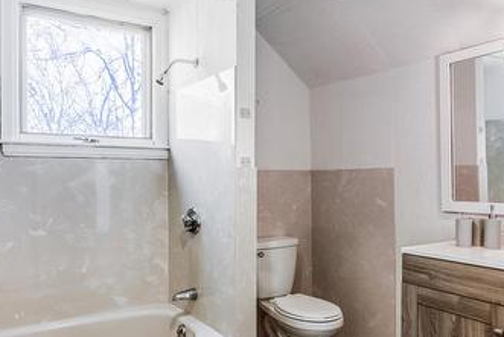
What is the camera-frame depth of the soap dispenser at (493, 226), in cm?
182.4
